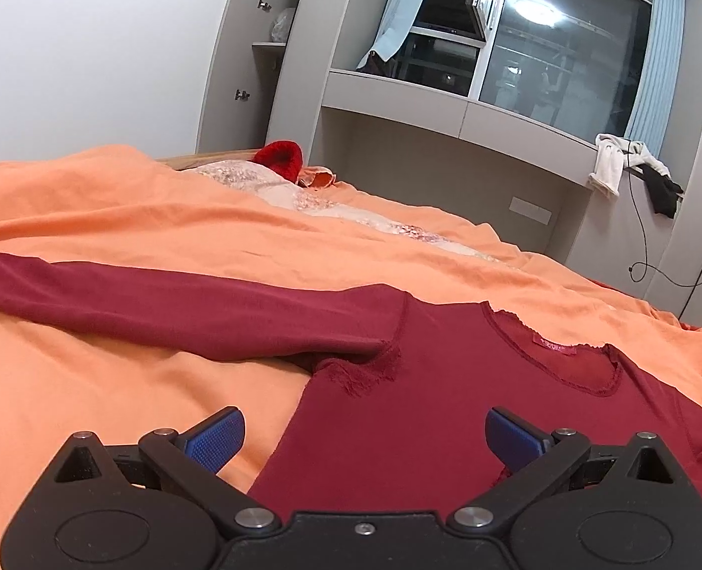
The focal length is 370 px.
What's the distance from my viewpoint to the spot at pixel column 50, row 302? (Unit: centimetres)

The spot at pixel column 50, row 302 lies at roughly 23.3 cm from the camera.

What's the distance from my viewpoint to the spot at pixel column 484, row 391? (Unit: centimetres)

The spot at pixel column 484, row 391 lies at roughly 27.8 cm from the camera.

What's the distance from my viewpoint to the spot at pixel column 170, row 278? (Unit: centimetres)

The spot at pixel column 170, row 278 lies at roughly 31.9 cm from the camera.

What's the distance from my viewpoint to the spot at pixel column 239, row 478? (Unit: centimetres)

The spot at pixel column 239, row 478 lies at roughly 16.3 cm from the camera.

What's the distance from my viewpoint to the spot at pixel column 532, row 447? (Unit: centimetres)

The spot at pixel column 532, row 447 lies at roughly 9.6 cm from the camera.

